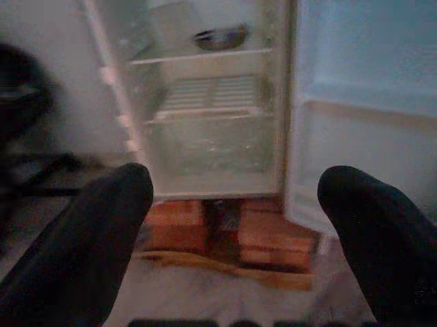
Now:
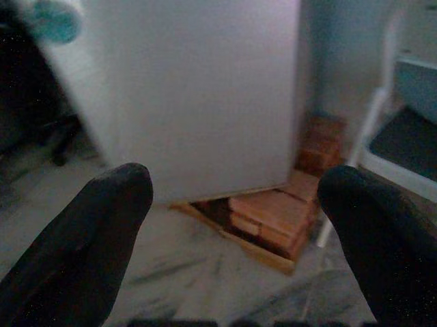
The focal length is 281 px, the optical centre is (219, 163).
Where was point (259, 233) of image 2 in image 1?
[272, 259]
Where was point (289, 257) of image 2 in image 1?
[306, 271]
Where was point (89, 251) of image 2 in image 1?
on the gripper
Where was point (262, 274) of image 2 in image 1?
[285, 298]
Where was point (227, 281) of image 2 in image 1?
[256, 319]
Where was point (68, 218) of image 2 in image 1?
on the gripper
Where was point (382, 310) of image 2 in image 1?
on the gripper
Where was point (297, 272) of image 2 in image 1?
[314, 285]
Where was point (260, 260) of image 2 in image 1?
[278, 286]
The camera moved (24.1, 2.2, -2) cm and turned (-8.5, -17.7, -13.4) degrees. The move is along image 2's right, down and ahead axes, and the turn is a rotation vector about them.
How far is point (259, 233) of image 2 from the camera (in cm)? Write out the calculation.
Same point in image 1: (272, 259)
Lens distortion: small
Without the rotation = (272, 259) rotated by (8.5, 17.7, 13.4) degrees = (344, 242)
Disparity in x = 344 - 259 = 85 px
Pixels from centre = 344 - 219 = 125 px
Depth = (focal length × move right - pixels from centre × move ahead) / disparity = (281 × 24.1 - 125 × (-2)) / 85 = (6772.1 - (-250)) / 85 = 7022.1 / 85 = 82.6 cm
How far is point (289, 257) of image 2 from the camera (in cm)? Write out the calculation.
Same point in image 1: (306, 271)
Lens distortion: small
Without the rotation = (306, 271) rotated by (8.5, 17.7, 13.4) degrees = (379, 266)
Disparity in x = 379 - 289 = 90 px
Pixels from centre = 379 - 219 = 160 px
Depth = (focal length × move right - pixels from centre × move ahead) / disparity = (281 × 24.1 - 160 × (-2)) / 90 = (6772.1 - (-320)) / 90 = 7092.1 / 90 = 78.8 cm
